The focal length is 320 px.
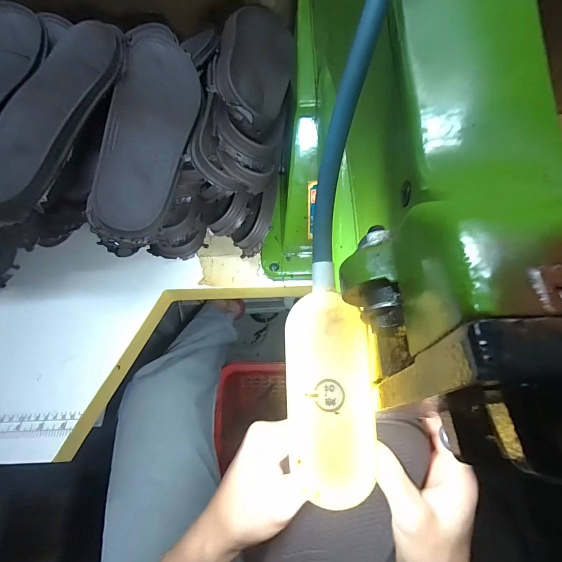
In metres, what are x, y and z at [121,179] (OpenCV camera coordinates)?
(-0.171, -0.109, 0.348)

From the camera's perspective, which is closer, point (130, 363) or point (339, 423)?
point (339, 423)

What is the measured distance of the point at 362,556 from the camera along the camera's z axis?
254mm

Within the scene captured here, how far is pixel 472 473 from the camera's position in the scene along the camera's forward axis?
23.7 cm

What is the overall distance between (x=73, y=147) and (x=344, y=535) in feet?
1.50

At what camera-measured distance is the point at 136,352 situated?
434 mm

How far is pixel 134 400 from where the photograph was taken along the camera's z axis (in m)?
0.52

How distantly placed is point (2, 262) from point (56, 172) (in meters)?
0.19

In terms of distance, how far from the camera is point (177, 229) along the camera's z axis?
43.3cm

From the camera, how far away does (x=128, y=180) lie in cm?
35.0

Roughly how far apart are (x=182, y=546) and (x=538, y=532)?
0.94 m

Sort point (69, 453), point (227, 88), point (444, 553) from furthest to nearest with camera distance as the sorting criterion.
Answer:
point (69, 453) > point (227, 88) > point (444, 553)

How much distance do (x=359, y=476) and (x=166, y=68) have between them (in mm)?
474

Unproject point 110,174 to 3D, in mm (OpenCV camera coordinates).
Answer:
(-182, -113, 346)

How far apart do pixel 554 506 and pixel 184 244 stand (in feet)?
3.10

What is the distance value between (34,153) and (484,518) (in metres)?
1.33

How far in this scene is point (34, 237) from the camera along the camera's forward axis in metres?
0.45

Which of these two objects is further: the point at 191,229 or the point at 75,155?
the point at 191,229

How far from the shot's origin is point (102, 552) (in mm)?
424

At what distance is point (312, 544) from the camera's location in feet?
0.85

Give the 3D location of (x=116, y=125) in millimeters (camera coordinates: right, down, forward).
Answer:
(-180, -170, 355)

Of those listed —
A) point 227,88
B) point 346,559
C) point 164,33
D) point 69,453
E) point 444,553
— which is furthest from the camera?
point 164,33

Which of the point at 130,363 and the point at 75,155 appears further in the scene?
the point at 130,363
